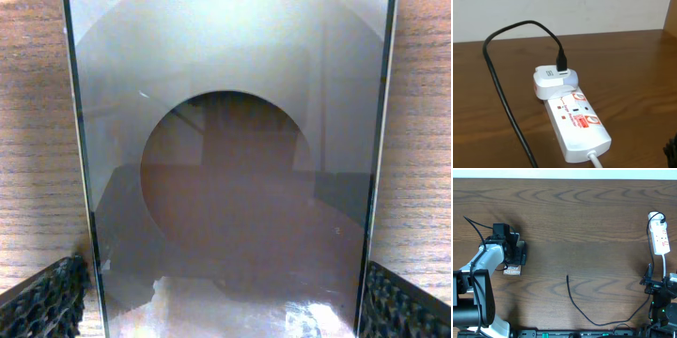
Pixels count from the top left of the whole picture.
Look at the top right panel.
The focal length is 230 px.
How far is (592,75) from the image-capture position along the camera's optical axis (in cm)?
47.3

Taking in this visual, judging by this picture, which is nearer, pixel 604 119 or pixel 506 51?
pixel 604 119

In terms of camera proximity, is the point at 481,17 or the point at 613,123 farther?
the point at 481,17

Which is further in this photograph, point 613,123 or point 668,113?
point 668,113

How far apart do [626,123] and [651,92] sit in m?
0.109

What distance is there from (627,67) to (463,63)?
363mm

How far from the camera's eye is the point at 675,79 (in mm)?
479

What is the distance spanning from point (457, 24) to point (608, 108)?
0.422 meters

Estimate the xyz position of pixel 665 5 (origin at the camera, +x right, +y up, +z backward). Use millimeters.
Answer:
(305, 240, -694)

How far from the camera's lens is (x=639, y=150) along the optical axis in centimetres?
31.5

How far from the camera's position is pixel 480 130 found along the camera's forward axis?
12.73 inches

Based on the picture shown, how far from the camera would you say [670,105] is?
15.87 inches

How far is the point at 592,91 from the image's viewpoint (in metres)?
0.424

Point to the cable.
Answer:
(502, 96)

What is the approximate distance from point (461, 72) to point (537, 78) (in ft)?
0.641

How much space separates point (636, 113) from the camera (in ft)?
1.245

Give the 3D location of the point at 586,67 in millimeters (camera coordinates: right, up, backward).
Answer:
(46, 37, -496)

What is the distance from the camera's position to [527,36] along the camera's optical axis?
621 mm
